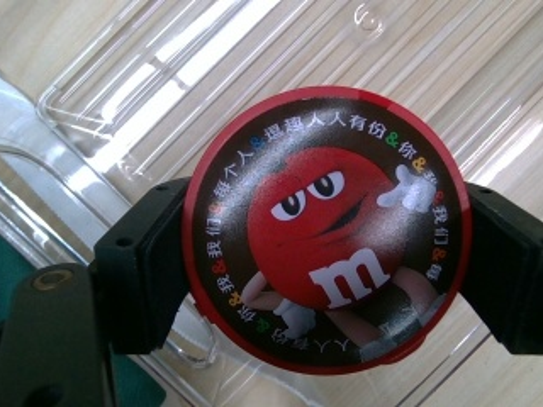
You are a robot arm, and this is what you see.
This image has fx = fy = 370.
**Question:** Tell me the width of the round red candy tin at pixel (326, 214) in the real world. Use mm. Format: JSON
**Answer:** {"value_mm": 61}

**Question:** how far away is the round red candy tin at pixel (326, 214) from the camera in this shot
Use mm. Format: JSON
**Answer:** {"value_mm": 76}

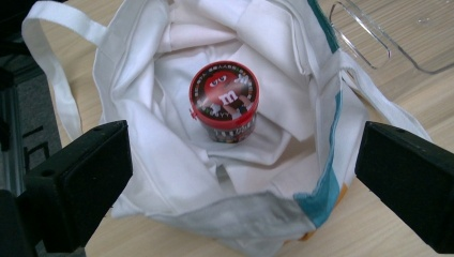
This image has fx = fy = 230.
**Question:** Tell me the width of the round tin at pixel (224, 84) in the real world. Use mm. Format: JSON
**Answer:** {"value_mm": 61}

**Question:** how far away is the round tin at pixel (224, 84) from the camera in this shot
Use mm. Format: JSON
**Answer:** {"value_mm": 211}

